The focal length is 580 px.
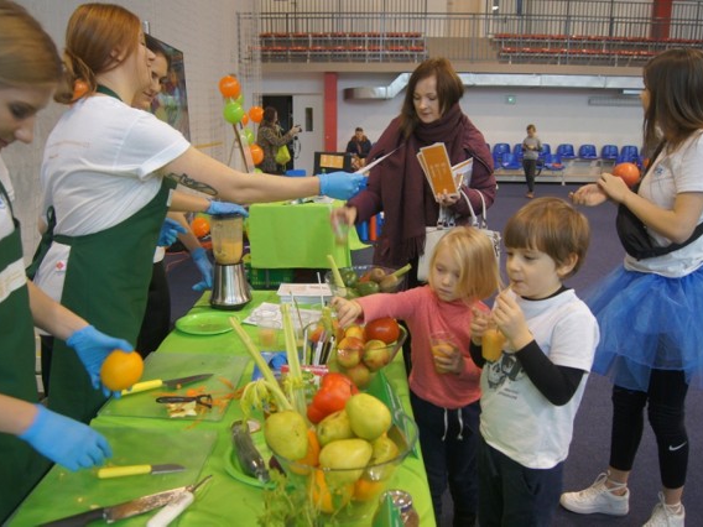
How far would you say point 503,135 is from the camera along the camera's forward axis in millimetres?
14063

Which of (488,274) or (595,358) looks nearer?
(488,274)

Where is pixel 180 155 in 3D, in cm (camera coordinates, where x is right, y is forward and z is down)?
(-43, 146, -27)

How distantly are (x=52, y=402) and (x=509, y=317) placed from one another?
47.4 inches

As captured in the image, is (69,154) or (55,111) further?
(55,111)

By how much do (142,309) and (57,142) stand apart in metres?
0.50

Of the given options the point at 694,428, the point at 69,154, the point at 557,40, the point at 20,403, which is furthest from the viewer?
the point at 557,40

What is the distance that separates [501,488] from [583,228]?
2.40 feet

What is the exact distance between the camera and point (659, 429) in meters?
1.99

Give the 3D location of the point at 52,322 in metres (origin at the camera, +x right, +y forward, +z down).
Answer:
(-0.68, 1.33, 0.13)

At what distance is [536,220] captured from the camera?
1.44m

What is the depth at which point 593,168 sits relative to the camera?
14177 mm

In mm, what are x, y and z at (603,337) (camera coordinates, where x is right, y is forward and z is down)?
(917, 2119, 268)

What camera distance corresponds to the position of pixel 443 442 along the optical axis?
71.2 inches

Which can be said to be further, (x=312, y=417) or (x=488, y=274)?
(x=488, y=274)

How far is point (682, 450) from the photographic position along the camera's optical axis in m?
2.00

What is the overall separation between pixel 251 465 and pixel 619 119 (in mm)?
14830

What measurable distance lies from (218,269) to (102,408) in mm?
809

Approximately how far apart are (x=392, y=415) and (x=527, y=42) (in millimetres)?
14568

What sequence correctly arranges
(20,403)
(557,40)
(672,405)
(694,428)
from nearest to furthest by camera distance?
(20,403) < (672,405) < (694,428) < (557,40)

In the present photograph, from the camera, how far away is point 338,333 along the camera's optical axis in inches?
61.7

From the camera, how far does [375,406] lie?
2.92 feet

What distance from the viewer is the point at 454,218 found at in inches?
91.7
